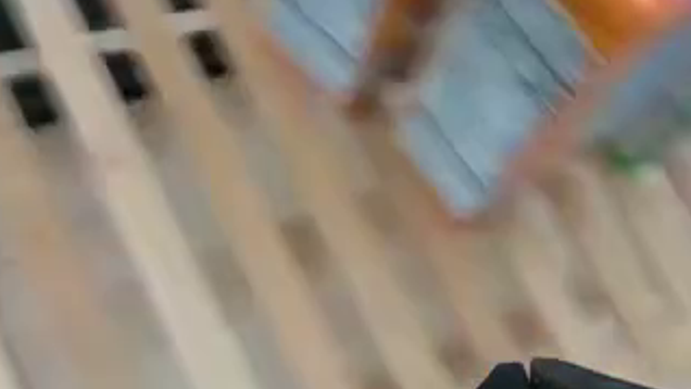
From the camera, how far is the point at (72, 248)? 21.5 centimetres
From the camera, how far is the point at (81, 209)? 22.1 centimetres
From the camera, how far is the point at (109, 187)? 22.3 centimetres
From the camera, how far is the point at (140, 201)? 22.3 centimetres
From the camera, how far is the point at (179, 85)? 24.0 centimetres
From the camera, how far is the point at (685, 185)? 26.3 centimetres
